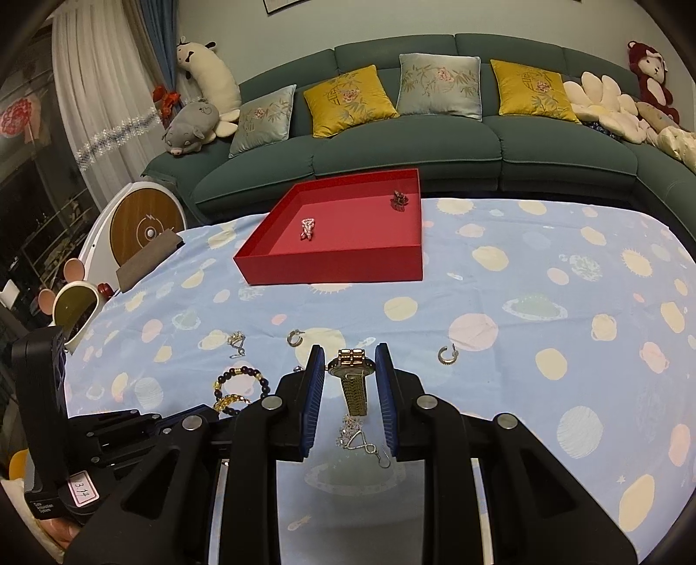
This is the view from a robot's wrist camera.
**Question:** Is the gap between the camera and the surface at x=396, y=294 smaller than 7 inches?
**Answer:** no

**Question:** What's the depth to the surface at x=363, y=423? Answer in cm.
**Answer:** ~19.0 centimeters

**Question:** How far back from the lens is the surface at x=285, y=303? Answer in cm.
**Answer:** ~31.7 centimeters

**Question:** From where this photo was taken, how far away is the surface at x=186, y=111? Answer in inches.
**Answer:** ~41.8 inches

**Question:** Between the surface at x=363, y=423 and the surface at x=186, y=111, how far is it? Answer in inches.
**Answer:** ~64.8 inches

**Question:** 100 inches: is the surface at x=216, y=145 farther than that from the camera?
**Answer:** no

